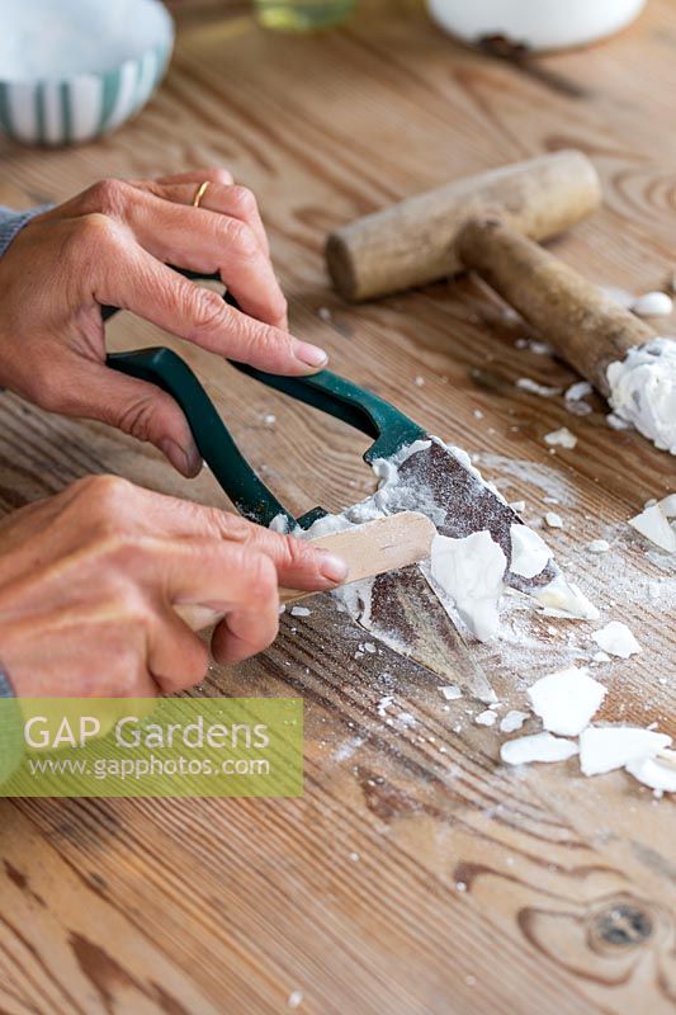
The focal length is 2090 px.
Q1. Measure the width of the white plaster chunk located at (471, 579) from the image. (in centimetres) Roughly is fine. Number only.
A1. 3

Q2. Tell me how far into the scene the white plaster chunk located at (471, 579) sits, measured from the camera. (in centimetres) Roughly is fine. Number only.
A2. 85

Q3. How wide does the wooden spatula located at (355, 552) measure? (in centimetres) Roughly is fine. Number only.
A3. 2

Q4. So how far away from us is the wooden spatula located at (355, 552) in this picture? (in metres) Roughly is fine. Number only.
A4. 0.82

